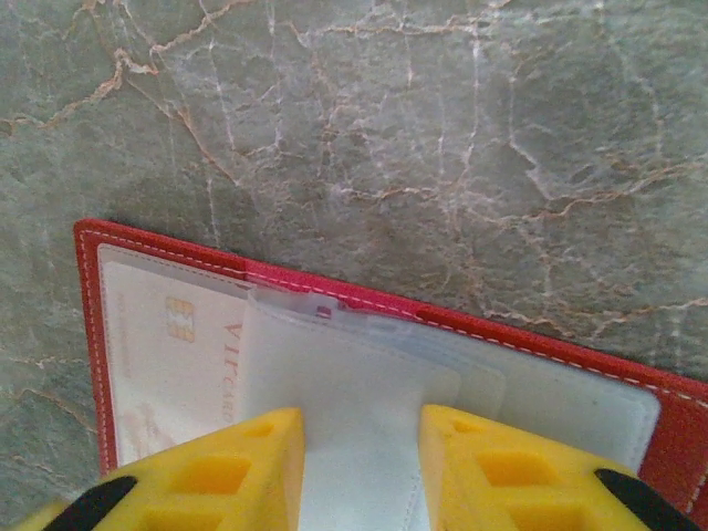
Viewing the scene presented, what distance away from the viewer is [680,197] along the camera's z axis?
68mm

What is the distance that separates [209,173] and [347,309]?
48 mm

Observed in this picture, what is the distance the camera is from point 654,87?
6.5 cm

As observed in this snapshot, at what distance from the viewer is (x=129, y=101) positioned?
109 millimetres

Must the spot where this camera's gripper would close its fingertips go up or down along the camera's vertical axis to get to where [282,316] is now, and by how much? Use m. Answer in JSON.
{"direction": "up", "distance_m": 0.023}

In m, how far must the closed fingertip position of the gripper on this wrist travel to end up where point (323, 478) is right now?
0.024

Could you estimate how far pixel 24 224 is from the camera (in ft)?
0.469

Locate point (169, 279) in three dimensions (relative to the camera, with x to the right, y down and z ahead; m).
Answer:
(-0.048, 0.004, 0.111)

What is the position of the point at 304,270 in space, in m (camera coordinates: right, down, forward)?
(-0.013, 0.002, 0.101)

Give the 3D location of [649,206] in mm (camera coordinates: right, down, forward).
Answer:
(47, -9, 70)

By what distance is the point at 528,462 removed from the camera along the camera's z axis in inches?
2.76

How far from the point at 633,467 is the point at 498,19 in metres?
0.082

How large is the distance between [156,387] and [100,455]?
0.212 ft

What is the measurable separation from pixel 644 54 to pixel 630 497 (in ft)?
0.209

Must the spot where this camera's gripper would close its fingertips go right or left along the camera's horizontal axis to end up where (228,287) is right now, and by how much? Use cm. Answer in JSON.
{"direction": "left", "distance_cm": 3.2}

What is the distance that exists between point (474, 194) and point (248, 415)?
78 mm

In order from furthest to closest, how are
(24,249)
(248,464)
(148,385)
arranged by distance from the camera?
1. (24,249)
2. (148,385)
3. (248,464)

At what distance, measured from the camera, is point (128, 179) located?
117 mm

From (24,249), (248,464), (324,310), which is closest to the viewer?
(248,464)

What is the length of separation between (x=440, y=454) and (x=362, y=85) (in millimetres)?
69

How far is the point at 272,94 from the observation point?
0.302ft

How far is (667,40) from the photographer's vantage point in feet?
0.208

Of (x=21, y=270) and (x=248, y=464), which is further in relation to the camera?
(x=21, y=270)

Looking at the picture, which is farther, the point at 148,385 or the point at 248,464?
the point at 148,385

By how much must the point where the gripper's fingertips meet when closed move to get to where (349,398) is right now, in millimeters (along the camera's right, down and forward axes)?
(-2, -5, 3)

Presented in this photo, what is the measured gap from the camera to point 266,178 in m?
0.099

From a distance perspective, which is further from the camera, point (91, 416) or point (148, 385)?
point (91, 416)
